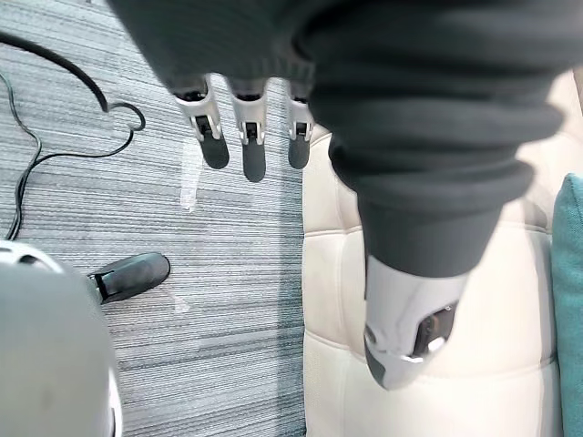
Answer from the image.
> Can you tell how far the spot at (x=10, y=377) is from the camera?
14.8 centimeters
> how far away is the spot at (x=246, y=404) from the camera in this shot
62.0 centimeters
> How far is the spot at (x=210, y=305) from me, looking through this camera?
61.7 centimeters
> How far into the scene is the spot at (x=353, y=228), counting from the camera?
44.7 centimeters
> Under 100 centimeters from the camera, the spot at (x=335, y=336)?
yes
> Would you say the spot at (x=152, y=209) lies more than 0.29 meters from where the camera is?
yes
